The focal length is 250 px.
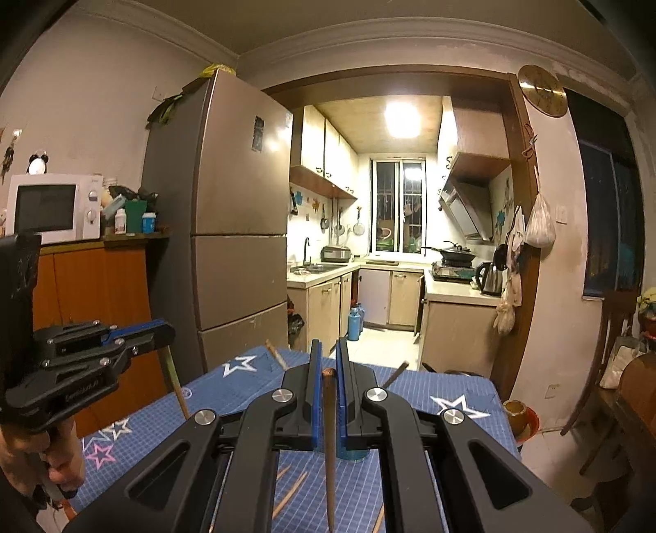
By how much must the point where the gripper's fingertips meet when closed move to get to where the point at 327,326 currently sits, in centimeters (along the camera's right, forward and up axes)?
(0.6, 202.3, -37.3)

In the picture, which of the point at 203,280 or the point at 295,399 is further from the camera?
the point at 203,280

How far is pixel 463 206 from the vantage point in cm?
195.3

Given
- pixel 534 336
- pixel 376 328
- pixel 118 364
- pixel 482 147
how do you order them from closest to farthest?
pixel 118 364 < pixel 534 336 < pixel 482 147 < pixel 376 328

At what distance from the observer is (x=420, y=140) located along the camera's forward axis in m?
2.539

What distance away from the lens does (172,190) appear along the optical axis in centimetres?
84.4

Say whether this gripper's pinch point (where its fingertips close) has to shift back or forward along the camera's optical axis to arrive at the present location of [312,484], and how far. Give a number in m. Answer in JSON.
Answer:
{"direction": "forward", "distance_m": 0.169}

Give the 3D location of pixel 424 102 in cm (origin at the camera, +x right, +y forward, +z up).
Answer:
(84.3, 166.1, 152.3)

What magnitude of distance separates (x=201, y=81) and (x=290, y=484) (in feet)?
4.333

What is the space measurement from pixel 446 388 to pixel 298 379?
2.060ft

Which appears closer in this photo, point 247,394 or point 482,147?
point 247,394

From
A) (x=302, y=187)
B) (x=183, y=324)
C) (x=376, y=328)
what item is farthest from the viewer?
(x=376, y=328)

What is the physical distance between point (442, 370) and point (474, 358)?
9.14 inches

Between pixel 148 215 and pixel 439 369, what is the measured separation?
1.790 m

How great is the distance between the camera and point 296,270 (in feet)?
7.427

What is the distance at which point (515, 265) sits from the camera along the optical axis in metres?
1.070

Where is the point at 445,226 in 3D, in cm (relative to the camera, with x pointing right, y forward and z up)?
(155.6, 302.7, 70.1)

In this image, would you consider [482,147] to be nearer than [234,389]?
No

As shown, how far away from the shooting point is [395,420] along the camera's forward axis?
2.62 inches

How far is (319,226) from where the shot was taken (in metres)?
3.200

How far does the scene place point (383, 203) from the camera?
11.171ft

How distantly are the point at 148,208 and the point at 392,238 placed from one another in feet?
10.237

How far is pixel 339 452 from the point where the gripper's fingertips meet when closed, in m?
0.344

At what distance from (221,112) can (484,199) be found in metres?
1.982

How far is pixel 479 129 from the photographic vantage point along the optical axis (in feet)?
3.805

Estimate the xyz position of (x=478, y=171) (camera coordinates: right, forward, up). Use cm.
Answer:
(112.7, 150.8, 80.0)

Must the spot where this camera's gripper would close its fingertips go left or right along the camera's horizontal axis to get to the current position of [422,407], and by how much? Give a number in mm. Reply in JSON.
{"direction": "right", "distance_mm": 218}
